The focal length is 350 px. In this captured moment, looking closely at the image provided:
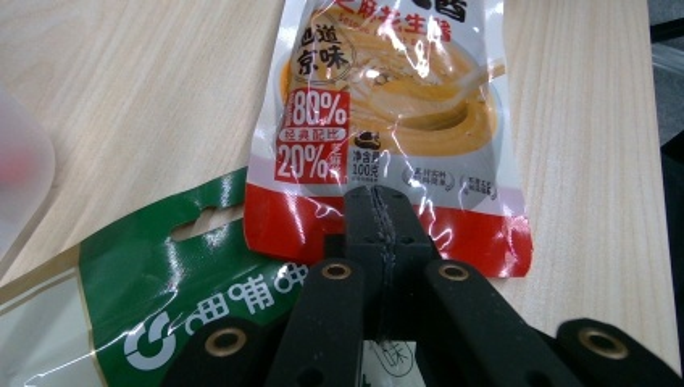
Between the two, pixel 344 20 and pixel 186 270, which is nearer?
pixel 186 270

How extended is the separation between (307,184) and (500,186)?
64mm

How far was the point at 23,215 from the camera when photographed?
0.095 meters

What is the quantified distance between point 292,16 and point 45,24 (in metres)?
0.094

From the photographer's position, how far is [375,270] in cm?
7.2

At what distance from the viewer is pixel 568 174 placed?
0.431 ft

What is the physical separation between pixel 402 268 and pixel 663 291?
0.109 m

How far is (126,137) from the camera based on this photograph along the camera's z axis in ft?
0.388

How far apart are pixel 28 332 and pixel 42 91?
8.3 cm

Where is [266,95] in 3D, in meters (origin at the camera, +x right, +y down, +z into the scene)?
(-0.025, -0.033, 0.117)

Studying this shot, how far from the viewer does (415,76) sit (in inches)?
4.69

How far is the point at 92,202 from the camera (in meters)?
0.109

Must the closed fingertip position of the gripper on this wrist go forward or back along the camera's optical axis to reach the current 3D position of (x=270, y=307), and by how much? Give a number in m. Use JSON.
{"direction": "back", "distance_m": 0.019}

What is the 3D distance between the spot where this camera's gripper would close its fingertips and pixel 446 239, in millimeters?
27

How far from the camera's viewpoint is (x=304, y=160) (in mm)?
106

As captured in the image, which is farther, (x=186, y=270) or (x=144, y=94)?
(x=144, y=94)

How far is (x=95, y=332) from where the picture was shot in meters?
0.086

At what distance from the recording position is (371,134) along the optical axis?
10.8cm

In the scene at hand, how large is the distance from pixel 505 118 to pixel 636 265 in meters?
0.068

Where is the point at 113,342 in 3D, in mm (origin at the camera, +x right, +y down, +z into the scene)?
(-56, 37, 85)

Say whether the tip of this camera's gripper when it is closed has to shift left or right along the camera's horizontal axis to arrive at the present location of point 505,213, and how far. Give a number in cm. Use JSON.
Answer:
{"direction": "right", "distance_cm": 4.3}

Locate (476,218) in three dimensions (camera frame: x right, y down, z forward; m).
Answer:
(0.042, 0.008, 0.109)

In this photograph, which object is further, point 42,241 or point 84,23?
point 84,23

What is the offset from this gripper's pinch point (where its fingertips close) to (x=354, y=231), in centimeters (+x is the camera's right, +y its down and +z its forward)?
(-0.7, 0.1, -3.7)

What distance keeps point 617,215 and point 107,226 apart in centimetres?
17.3
